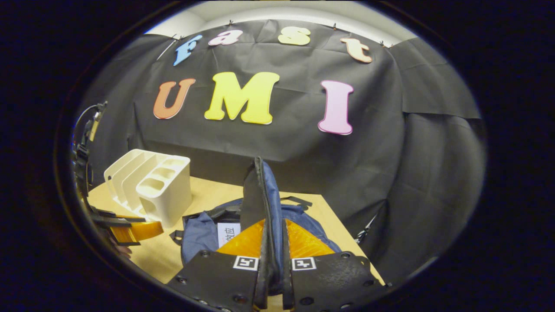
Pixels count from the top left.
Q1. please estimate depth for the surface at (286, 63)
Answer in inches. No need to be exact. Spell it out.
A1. twenty-one inches

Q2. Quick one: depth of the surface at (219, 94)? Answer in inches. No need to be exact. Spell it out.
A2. twenty-three inches

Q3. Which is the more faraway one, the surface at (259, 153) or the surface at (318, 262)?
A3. the surface at (259, 153)

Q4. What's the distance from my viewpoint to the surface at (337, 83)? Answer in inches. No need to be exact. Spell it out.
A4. twenty-one inches

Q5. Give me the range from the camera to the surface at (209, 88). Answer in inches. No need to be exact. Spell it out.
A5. twenty-three inches

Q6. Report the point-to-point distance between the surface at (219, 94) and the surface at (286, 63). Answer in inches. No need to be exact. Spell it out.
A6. sixteen inches

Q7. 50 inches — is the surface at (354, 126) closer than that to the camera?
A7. yes

